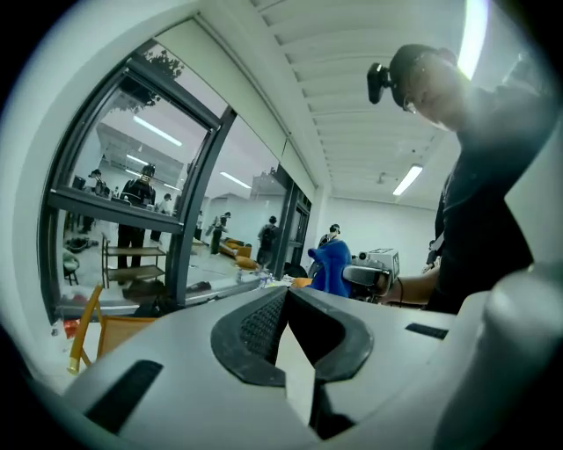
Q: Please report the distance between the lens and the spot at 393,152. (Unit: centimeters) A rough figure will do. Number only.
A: 180
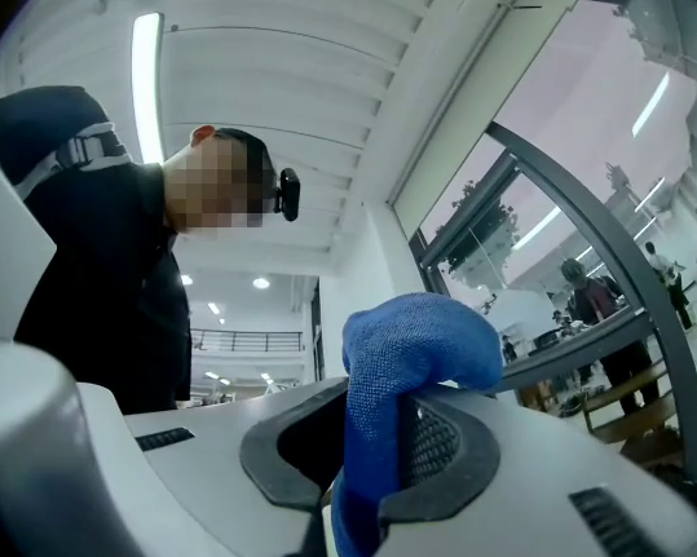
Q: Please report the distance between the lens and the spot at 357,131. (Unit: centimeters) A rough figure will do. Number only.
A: 143
